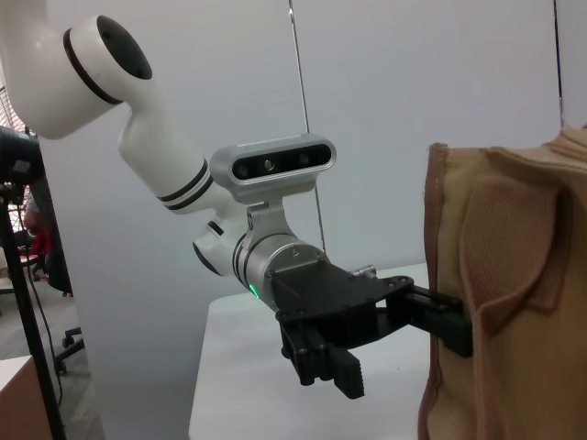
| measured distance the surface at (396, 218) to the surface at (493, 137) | 7.7 in |
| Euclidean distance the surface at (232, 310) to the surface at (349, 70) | 15.7 in |
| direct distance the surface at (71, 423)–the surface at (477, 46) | 82.6 in |
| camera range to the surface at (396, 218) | 34.7 in |
